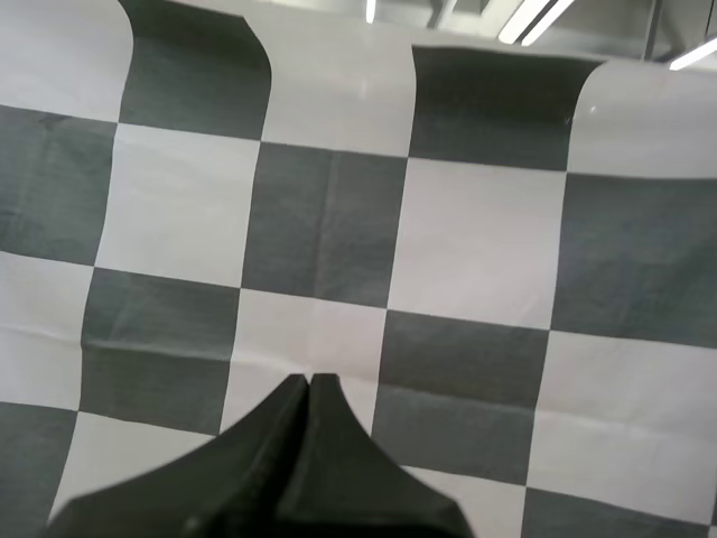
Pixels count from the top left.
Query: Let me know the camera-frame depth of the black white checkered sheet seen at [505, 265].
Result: 0.427 m
